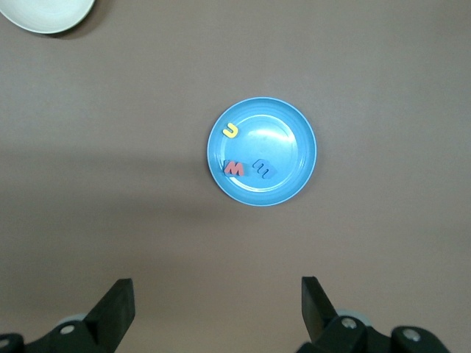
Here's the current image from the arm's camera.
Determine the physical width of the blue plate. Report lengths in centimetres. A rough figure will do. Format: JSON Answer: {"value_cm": 19}
